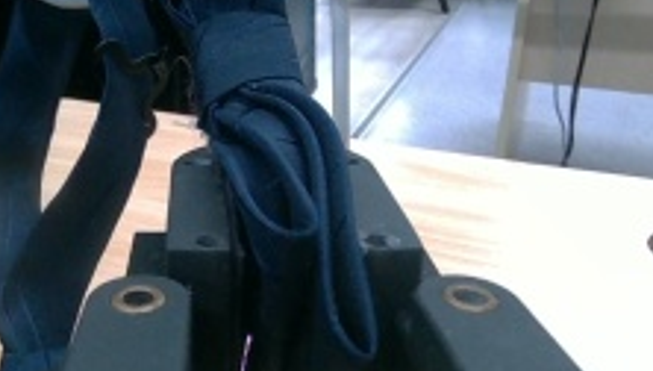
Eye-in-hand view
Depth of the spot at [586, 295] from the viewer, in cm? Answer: 37.0
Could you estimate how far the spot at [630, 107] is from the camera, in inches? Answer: 85.8
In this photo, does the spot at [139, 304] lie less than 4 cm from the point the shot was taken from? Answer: no
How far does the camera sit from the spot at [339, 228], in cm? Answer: 8.2
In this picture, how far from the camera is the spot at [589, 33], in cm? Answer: 141.5
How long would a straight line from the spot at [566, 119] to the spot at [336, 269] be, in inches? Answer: 61.4
